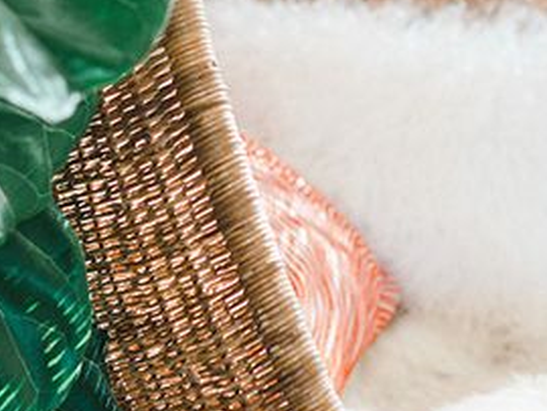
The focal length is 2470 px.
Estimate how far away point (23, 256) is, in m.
1.563
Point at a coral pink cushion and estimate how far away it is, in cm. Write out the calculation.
Location: (325, 266)
Opposite edges: (254, 138), (365, 351)
Span in the image = sqrt((365 - 254)^2 + (351 - 138)^2) = 240 px
True span ≈ 21.9 cm
Depth = focal length * true span / span in the image = 2470 * 21.9 / 240 = 225.4 cm
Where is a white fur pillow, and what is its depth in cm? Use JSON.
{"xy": [483, 146], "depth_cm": 239.5}
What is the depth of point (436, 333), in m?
2.351
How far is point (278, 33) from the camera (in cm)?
246.4
